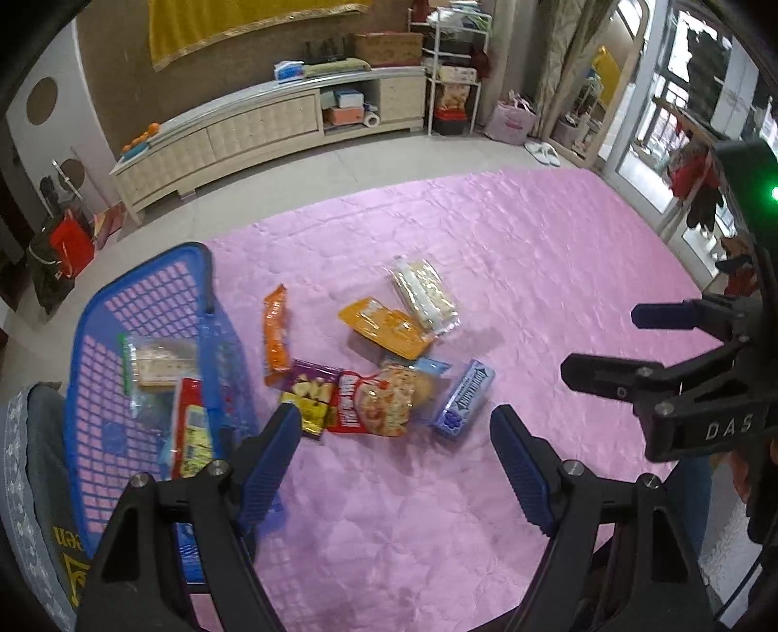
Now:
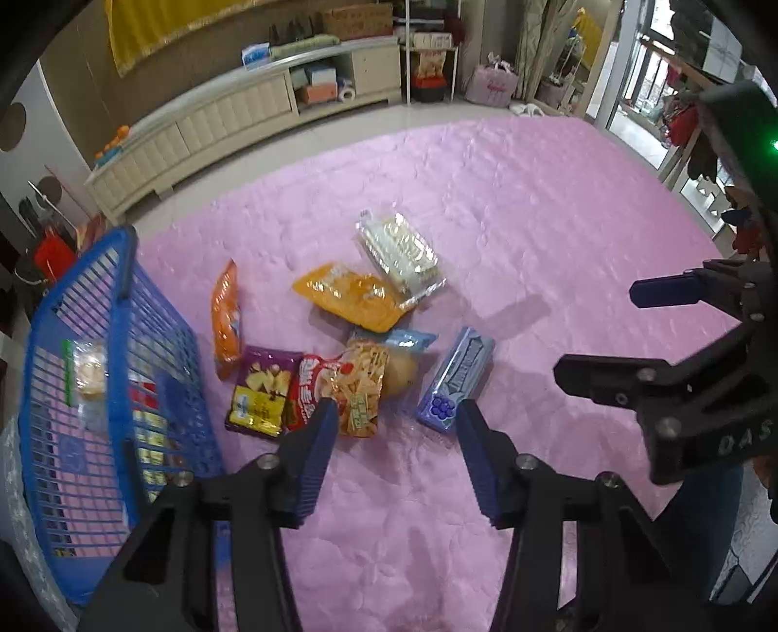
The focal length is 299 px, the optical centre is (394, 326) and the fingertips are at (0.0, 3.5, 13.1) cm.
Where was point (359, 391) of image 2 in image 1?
[394, 403]
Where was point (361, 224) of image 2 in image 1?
[394, 267]
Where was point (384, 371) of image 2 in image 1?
[413, 389]
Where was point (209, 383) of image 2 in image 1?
[254, 387]
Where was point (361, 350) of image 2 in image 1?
[394, 372]
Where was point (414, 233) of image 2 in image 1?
[437, 278]
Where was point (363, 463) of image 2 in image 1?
[386, 459]
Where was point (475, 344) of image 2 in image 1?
[480, 374]
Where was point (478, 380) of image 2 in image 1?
[480, 401]
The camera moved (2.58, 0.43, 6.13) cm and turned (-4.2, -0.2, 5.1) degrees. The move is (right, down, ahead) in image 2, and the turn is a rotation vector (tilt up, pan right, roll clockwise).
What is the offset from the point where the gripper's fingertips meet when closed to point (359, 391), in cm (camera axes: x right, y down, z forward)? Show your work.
Match in image 1: (394, 403)
Lens distortion: small
With the camera's turn undone = (394, 403) rotated by (4.2, 0.2, -5.1) degrees = (401, 380)
Parallax in x = 401 - 359 = 42 px
Pixels from centre = 401 - 394 = 7 px
Depth = (focal length * move right - pixels from centre * move ahead) / parallax = (299 * 2.58 - 7 * 6.13) / 42 = (771.42 - 42.91) / 42 = 728.51 / 42 = 17.3 cm
Right of the camera: about -2.1 cm
Down from the camera: about 3.9 cm
Offset = (right, down, depth) - fingertips = (-2.1, 3.9, 17.3) - (0.0, 3.5, 13.1) = (-2.1, 0.4, 4.2) cm
Would the fingertips close on that exact spot? no
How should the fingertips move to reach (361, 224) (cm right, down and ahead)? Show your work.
Match in image 1: (394, 267)
Lens distortion: small
With the camera's turn undone = (394, 267) rotated by (4.2, 0.2, -5.1) degrees = (389, 244)
Parallax in x = 389 - 361 = 28 px
Pixels from centre = 389 - 394 = -5 px
Depth = (focal length * move right - pixels from centre * move ahead) / parallax = (299 * 2.58 - (-5) * 6.13) / 28 = (771.42 - (-30.65)) / 28 = 802.07 / 28 = 28.6 cm
Right of the camera: about -3.4 cm
Down from the camera: about -10.2 cm
Offset = (right, down, depth) - fingertips = (-3.4, -10.2, 28.6) - (0.0, 3.5, 13.1) = (-3.4, -13.7, 15.5) cm
Would the fingertips close on that exact spot? no
